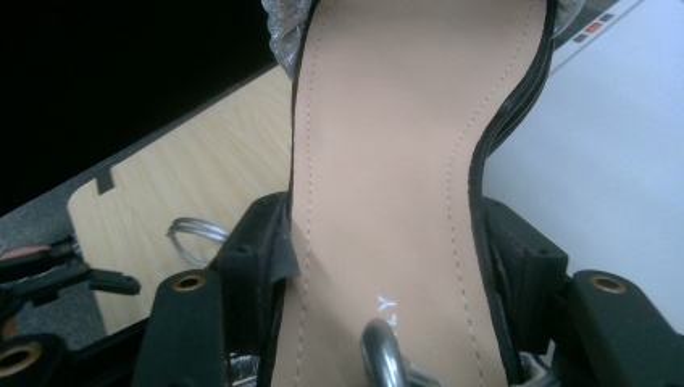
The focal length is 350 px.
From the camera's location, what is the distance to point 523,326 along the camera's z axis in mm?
72

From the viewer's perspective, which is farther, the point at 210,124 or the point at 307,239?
the point at 210,124

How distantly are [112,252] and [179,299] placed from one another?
0.411 metres

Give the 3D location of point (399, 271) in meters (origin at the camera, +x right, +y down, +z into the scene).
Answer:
(0.014, 0.018, 0.082)

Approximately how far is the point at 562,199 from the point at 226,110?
1.370ft

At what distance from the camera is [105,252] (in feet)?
1.304

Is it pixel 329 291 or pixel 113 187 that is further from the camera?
pixel 113 187

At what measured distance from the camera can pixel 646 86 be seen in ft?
1.193

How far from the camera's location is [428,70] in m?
0.104

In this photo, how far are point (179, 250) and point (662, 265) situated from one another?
1.446 feet

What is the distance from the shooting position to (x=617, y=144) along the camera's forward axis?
0.337 metres

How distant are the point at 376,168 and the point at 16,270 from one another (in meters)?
0.317

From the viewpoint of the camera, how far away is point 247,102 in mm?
490

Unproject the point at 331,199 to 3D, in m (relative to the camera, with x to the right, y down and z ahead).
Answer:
(-0.003, 0.002, 0.090)

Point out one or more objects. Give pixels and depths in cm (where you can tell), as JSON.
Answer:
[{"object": "insole", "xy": [387, 162], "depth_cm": 9.3}, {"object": "metal ring", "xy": [384, 352]}]

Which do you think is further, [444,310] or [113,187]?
[113,187]

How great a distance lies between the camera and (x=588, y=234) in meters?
0.300

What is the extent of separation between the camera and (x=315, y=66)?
0.107 metres
